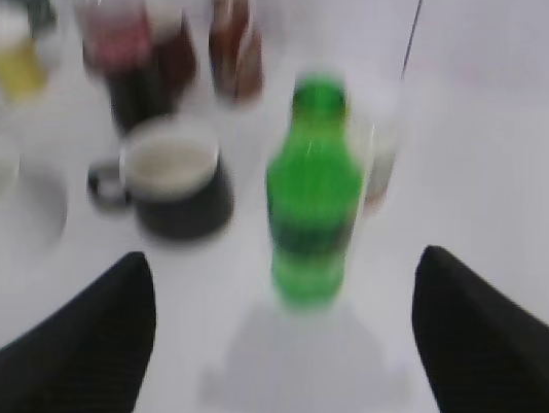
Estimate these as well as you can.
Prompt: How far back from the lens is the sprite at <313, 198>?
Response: 10.6 inches or so.

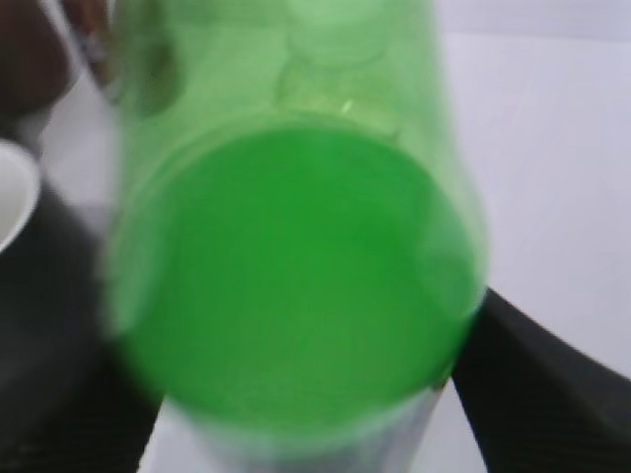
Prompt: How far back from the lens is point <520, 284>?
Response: 8.6 inches or so.

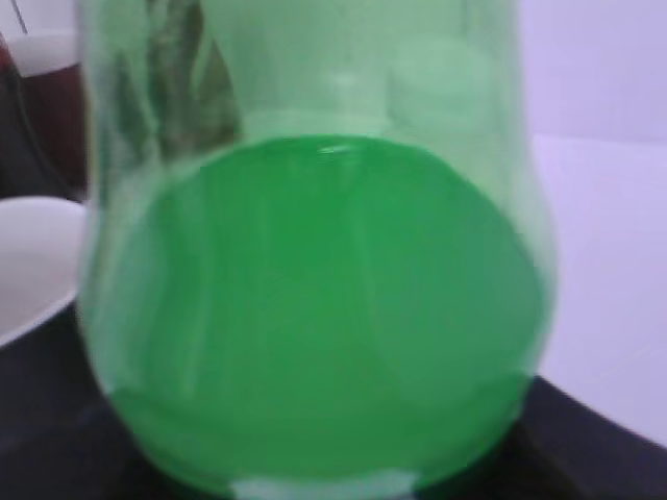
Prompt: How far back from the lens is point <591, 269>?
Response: 9.9 inches or so.

